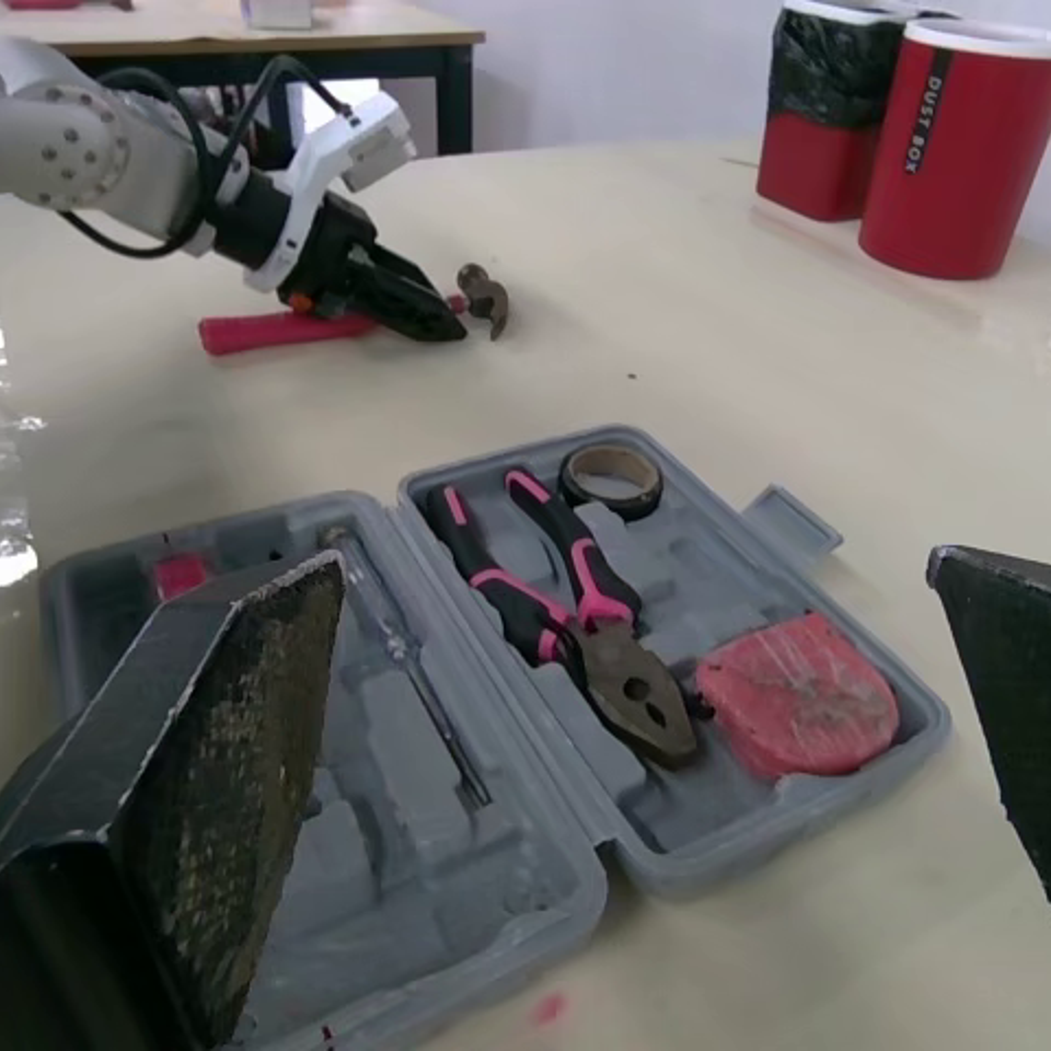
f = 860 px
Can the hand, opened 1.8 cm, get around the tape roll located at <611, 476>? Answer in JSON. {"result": false}
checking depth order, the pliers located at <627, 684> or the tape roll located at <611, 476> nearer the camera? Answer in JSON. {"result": "pliers"}
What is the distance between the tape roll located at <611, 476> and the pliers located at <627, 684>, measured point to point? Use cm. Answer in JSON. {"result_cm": 12.3}
